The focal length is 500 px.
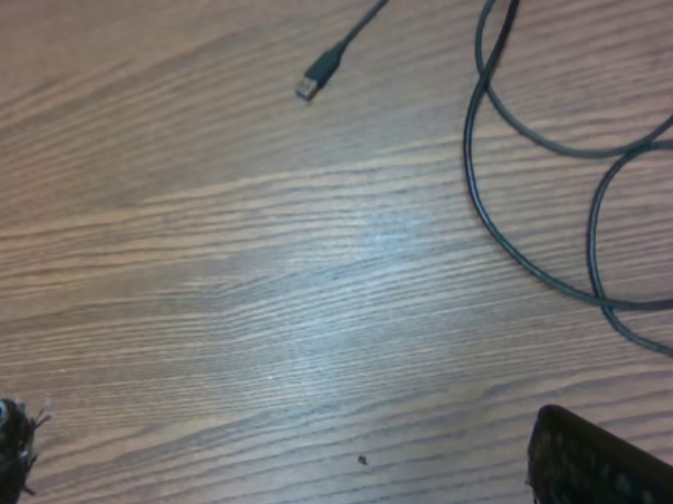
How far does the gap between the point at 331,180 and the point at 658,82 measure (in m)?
0.219

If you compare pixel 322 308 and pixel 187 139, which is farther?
pixel 187 139

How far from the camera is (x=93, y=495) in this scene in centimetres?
34.0

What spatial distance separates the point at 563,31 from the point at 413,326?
225mm

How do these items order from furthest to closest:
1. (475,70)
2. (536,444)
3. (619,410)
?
(475,70), (619,410), (536,444)

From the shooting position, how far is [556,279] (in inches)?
12.99

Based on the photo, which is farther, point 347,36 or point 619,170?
point 347,36

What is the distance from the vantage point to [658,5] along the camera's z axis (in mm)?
349

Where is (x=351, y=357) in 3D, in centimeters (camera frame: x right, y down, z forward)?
(0.9, 7.0, 33.6)

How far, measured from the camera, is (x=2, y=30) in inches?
15.95

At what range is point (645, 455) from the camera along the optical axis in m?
0.078

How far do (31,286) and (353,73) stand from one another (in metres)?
0.293

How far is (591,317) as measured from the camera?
325mm

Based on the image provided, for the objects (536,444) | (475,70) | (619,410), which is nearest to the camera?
(536,444)

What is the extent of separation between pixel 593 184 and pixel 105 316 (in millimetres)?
347

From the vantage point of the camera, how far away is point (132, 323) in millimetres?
355

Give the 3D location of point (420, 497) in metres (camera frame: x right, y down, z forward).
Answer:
(0.051, 0.152, 0.319)

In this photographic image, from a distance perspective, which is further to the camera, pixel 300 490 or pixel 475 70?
pixel 475 70

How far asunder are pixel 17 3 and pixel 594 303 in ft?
1.669

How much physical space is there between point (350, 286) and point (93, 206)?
0.681 feet

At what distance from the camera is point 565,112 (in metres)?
0.345

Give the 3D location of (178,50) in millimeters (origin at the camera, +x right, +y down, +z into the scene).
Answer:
(-125, -160, 383)

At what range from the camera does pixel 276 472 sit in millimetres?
330
